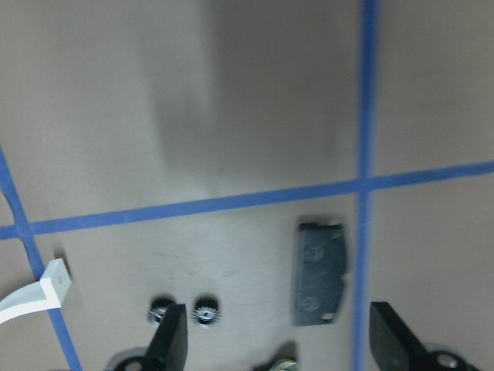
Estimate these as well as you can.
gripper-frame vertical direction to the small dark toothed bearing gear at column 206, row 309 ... Down.
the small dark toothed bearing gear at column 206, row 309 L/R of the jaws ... Left.
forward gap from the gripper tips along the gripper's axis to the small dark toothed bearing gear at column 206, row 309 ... 11.2 cm.
